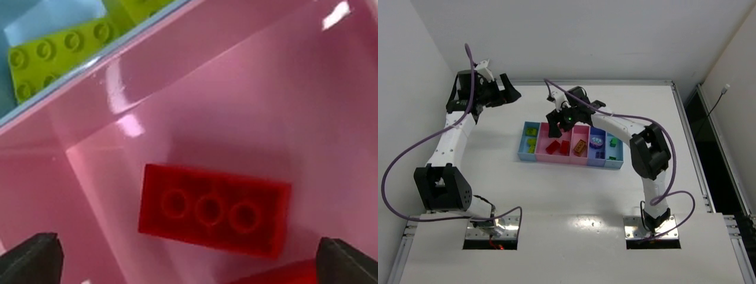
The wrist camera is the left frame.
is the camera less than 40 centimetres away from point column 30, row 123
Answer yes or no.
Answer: yes
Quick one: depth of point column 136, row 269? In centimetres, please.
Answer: 27.2 centimetres
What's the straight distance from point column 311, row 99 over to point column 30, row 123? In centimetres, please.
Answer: 12.1 centimetres
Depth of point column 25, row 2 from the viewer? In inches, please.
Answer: 10.9 inches
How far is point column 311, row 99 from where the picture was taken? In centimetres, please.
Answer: 24.1 centimetres
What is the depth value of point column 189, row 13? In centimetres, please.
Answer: 19.2 centimetres
